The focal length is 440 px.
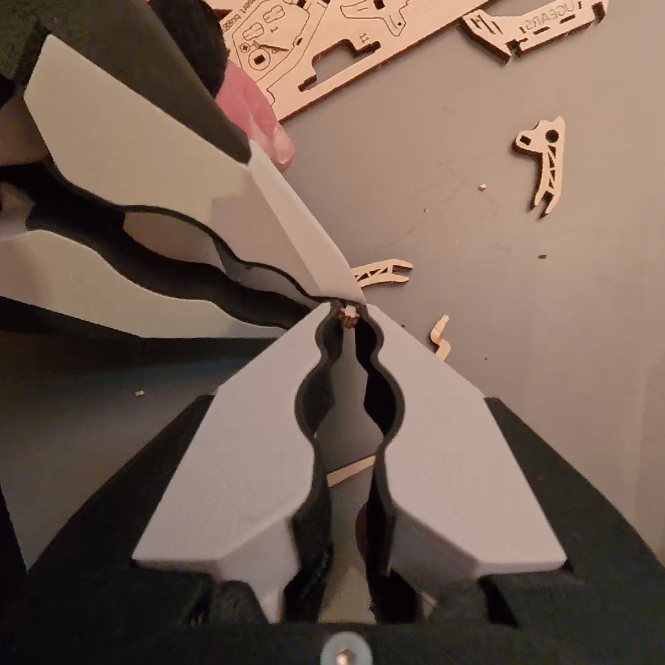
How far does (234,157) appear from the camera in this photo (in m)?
0.104

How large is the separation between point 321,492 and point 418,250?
0.113 m

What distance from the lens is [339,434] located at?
163mm

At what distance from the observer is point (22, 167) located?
11.8 centimetres

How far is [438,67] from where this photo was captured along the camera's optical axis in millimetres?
169

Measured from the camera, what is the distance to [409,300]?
0.540 ft

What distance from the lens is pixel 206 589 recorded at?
5.9 centimetres

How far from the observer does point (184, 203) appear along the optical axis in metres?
0.109

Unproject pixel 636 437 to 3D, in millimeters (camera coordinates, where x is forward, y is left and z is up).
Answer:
(156, -112, -39)

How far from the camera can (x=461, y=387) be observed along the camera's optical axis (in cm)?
9.6

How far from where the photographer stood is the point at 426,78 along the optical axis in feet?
0.554

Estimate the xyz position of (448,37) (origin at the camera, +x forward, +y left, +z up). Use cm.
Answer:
(16.9, -4.4, 10.9)

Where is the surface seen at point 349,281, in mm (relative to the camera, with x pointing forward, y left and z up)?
(143, -6, 16)

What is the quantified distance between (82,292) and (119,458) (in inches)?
3.02

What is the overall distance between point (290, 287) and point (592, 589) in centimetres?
13.2
